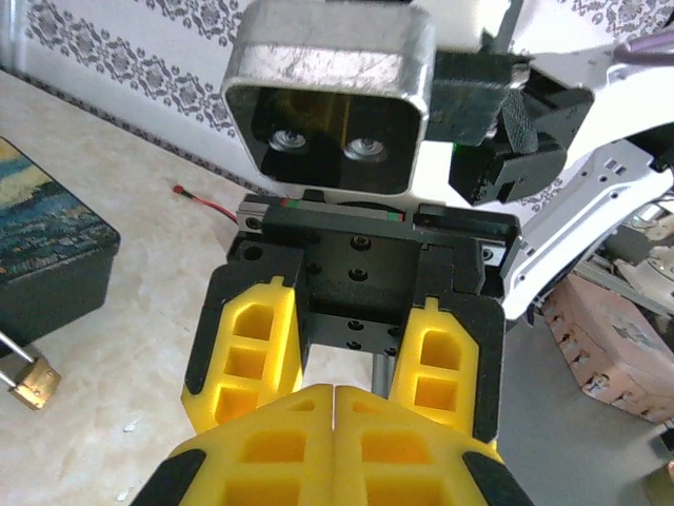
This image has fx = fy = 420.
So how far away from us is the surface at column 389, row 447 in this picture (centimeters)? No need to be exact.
7 centimeters.

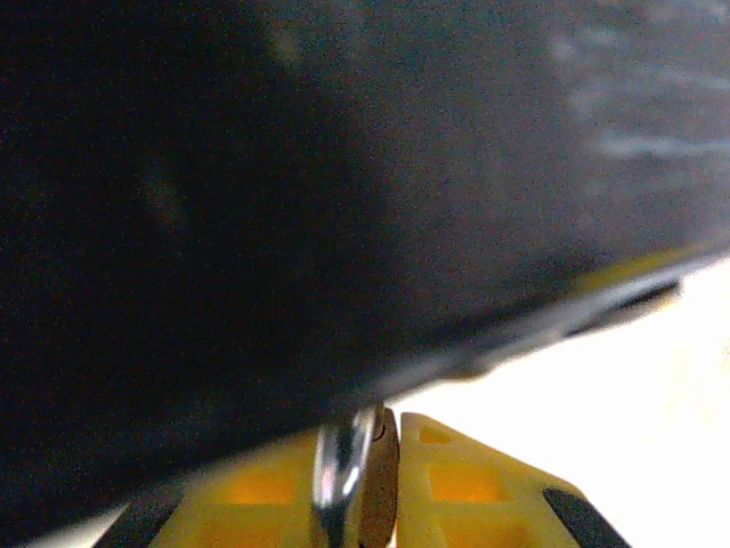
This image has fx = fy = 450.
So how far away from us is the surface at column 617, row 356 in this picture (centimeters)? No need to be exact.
18 centimeters.

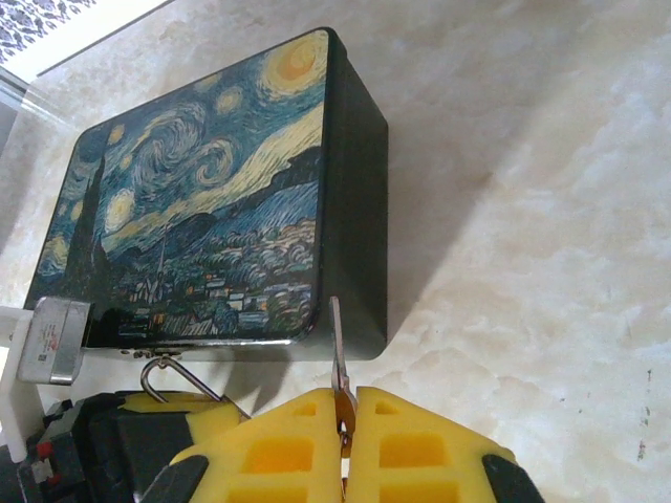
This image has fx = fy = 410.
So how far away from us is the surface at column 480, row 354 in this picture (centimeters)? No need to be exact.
22 centimeters.

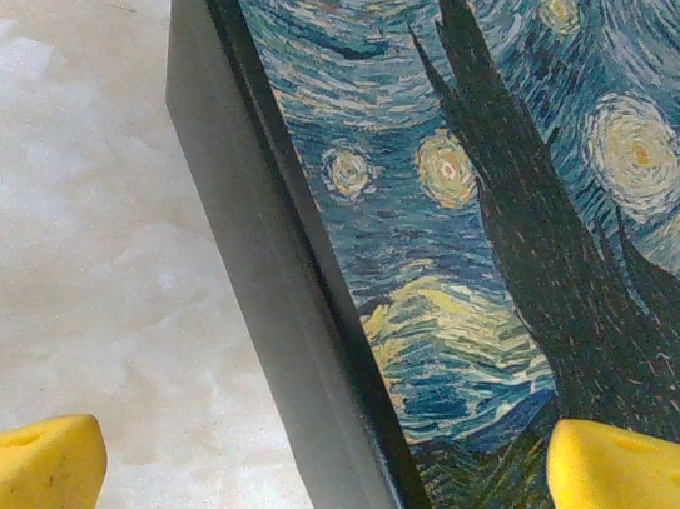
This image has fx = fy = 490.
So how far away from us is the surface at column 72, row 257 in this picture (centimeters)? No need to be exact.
15 centimeters.

